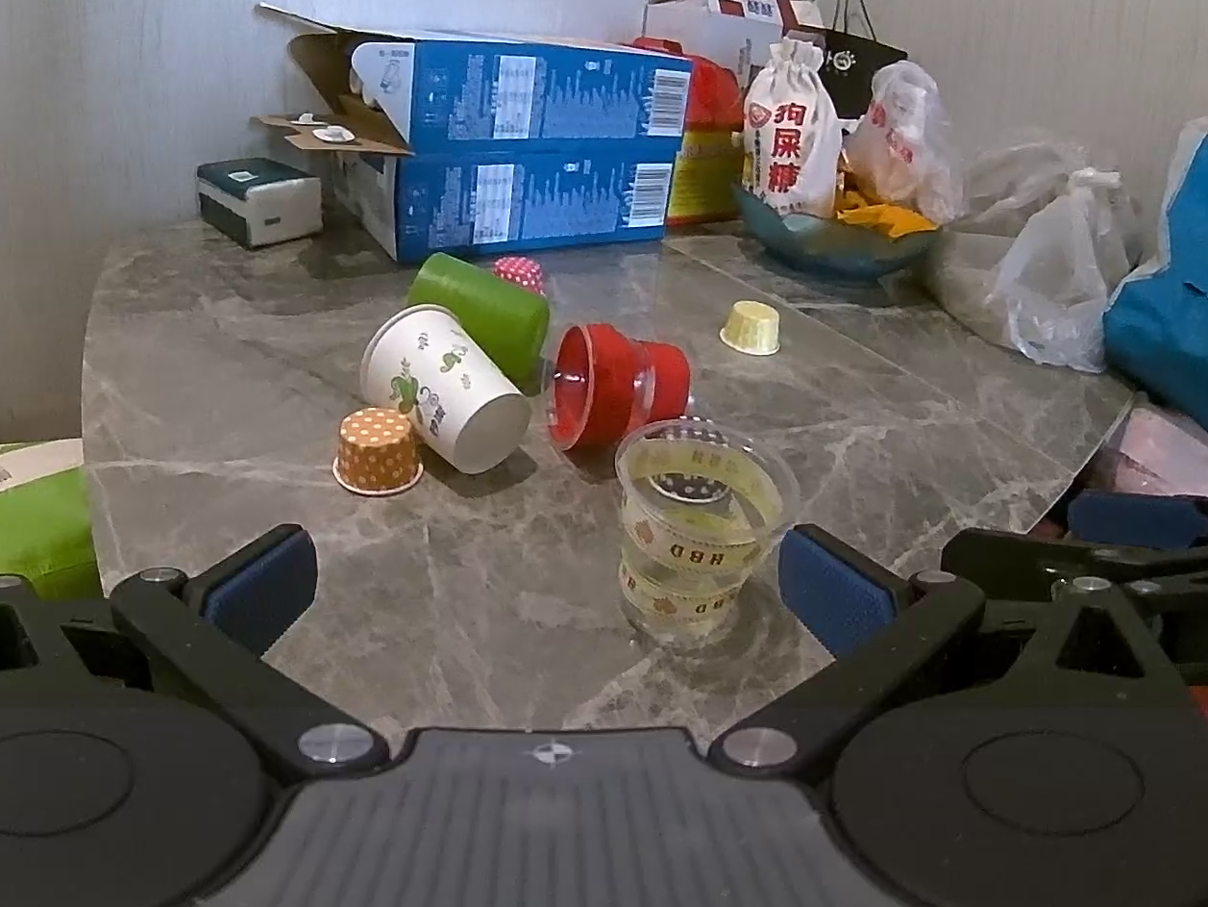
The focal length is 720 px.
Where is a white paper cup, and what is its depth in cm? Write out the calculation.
Pixel: (442, 385)
Edges: (376, 332), (520, 442)
Size in pixels = sqrt((520 - 376)**2 + (442 - 332)**2) = 181 px
Real size ~ 10.0 cm
Distance from the camera = focal length * real size / size in pixels = 720 * 10.0 / 181 = 39.8 cm
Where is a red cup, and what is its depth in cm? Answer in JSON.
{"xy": [610, 378], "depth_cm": 37.9}
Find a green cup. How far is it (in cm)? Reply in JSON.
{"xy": [480, 306], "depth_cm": 44.9}
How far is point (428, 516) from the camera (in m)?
0.354
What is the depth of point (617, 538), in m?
0.351
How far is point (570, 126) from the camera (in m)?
0.657
